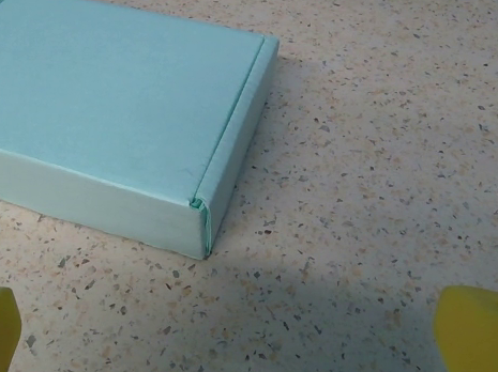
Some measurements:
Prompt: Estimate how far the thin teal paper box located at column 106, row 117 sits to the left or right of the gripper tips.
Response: 1.9 in left.

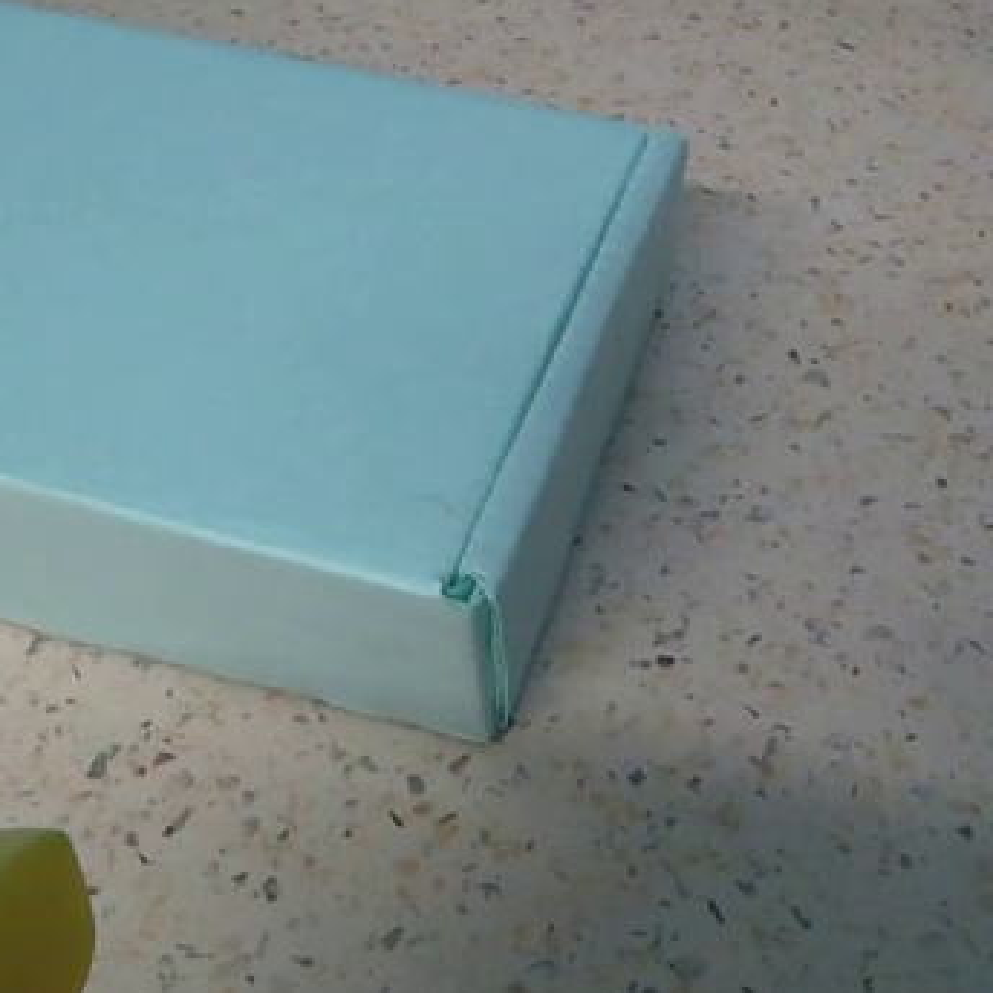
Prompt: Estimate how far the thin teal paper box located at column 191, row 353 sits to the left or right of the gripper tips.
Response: 2.6 in left.

